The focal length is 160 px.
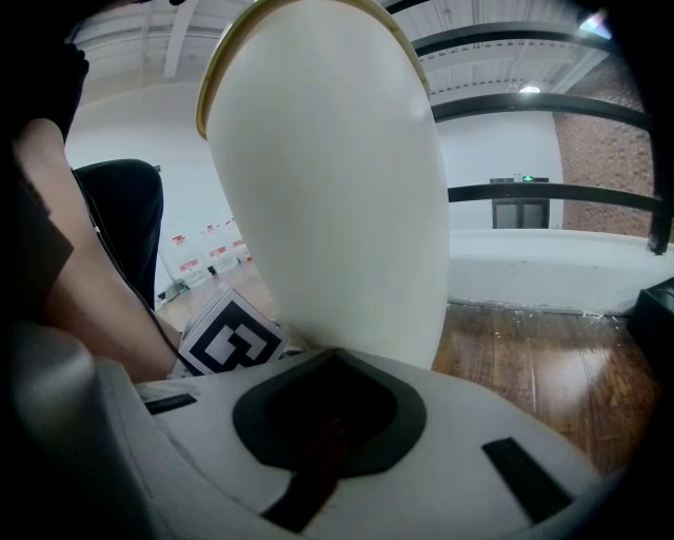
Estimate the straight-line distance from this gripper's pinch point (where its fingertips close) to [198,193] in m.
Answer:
2.395

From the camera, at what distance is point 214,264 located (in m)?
1.639

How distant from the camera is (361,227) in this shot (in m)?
0.079

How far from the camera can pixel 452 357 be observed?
0.671ft

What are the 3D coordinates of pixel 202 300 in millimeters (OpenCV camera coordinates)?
(-927, 230, 909)

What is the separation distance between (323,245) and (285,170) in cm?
4.2

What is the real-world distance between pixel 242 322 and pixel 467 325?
35.4 centimetres

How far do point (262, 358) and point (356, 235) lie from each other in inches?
4.46

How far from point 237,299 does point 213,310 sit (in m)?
0.020

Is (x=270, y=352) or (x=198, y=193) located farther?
(x=198, y=193)

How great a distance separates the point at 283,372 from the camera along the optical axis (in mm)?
72

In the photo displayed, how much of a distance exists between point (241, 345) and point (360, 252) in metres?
0.108

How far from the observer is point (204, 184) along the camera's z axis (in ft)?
5.061

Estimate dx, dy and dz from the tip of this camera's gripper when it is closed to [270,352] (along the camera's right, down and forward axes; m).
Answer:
(-0.045, 0.015, 0.005)

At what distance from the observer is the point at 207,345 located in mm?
89

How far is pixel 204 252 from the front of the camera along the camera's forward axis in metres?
1.569

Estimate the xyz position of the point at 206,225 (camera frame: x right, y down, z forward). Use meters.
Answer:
(-1.568, -0.508, 1.596)

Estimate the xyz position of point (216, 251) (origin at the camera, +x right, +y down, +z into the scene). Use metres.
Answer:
(-1.445, -0.187, 1.661)

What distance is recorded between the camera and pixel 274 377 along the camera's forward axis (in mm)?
67

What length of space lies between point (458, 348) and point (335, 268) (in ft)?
0.913

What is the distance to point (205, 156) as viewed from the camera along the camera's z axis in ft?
4.887

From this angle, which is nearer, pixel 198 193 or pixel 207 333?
pixel 207 333
